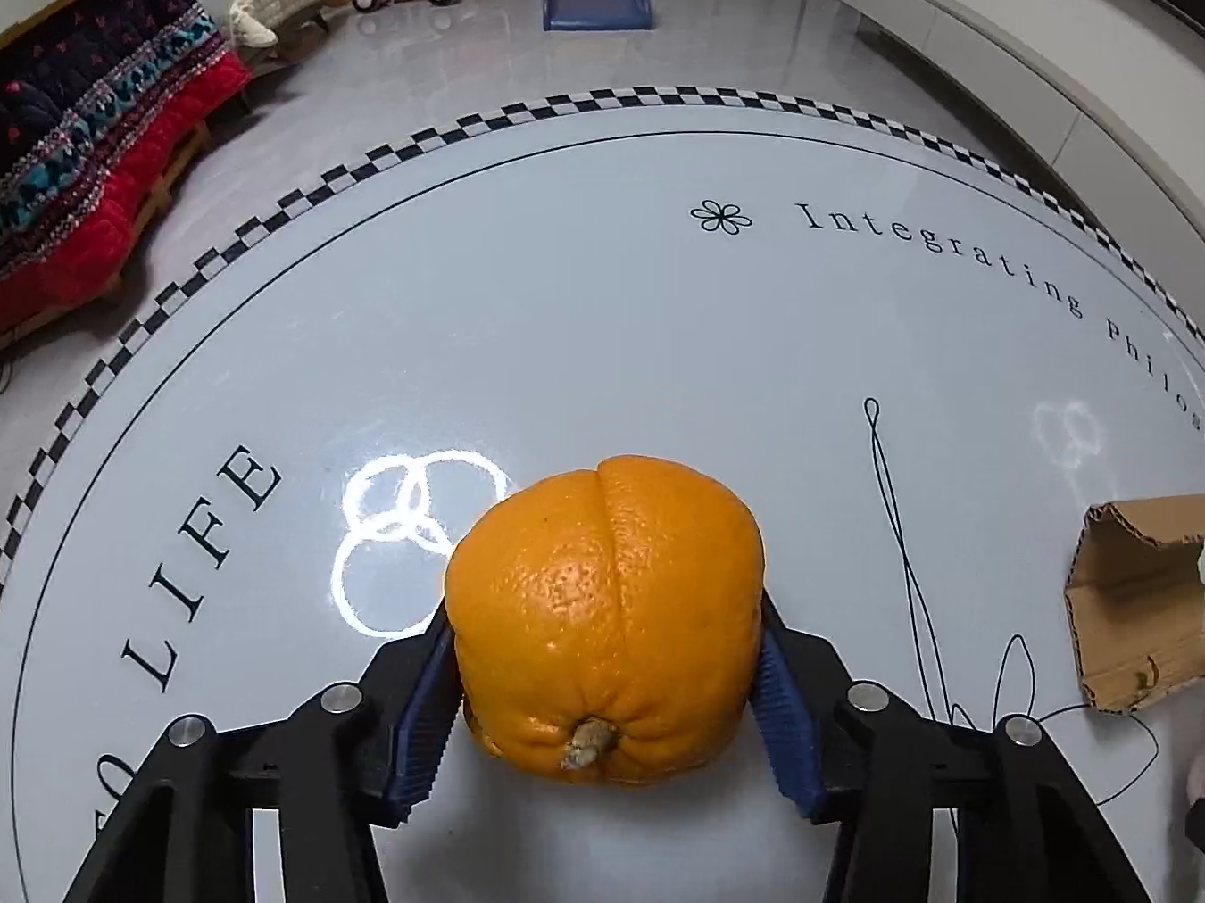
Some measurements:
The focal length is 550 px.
Query: Width of the orange please. Say it as you would aloud.
Result: Two inches.
